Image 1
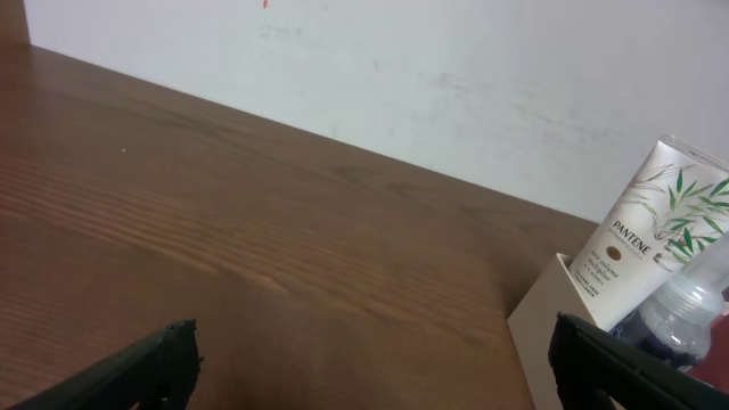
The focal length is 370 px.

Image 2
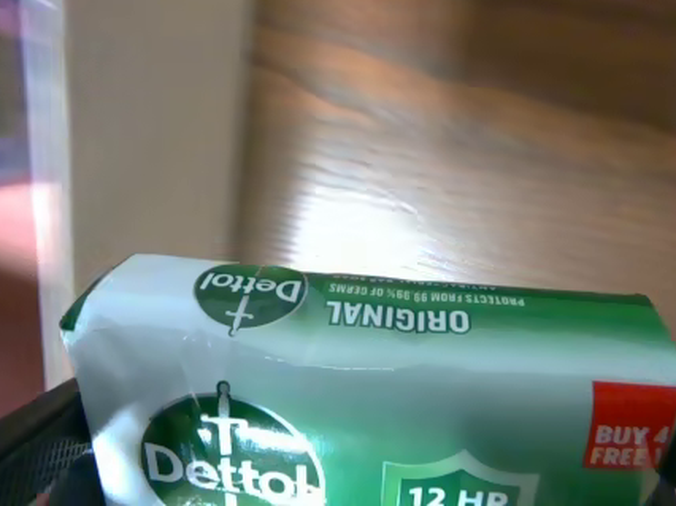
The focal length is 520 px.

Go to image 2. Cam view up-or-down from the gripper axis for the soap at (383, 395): Up.
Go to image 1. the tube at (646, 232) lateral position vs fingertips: 19.4 cm right.
